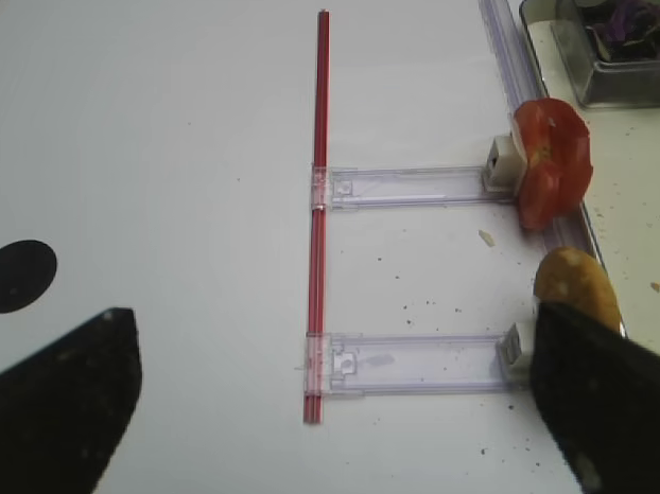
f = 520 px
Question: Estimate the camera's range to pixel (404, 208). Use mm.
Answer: It's roughly 367 mm from the lens.

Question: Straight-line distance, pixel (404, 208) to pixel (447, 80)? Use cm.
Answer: Estimated: 13.3 cm.

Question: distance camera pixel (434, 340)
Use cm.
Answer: Depth: 31.9 cm.

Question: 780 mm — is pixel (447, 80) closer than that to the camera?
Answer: yep

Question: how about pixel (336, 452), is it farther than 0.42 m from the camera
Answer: nope

